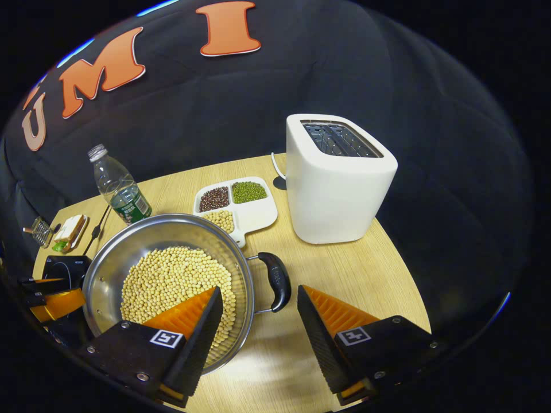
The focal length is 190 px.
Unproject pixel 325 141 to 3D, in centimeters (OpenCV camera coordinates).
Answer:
(8.0, -11.5, 26.5)

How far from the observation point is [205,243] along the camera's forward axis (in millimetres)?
213

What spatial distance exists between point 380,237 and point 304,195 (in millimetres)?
156

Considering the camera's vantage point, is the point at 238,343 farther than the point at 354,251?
No

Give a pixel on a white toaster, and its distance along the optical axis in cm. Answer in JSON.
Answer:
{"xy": [336, 177], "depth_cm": 15.6}

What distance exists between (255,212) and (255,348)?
0.22 metres

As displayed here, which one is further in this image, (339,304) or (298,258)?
(298,258)

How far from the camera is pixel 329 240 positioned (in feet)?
0.74

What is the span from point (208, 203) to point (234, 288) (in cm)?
18.3

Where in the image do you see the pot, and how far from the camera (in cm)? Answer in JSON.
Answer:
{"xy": [119, 258], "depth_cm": 17.9}

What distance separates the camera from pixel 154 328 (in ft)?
0.19

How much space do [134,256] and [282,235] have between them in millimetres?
224

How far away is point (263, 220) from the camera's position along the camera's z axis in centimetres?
27.1

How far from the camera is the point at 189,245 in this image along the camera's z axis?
225 mm

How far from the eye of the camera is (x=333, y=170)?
15.1cm

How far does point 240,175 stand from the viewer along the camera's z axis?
0.39 meters

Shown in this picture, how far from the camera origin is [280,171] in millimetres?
393

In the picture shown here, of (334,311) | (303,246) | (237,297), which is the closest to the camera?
(334,311)

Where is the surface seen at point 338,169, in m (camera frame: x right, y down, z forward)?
(0.055, -0.036, 0.150)
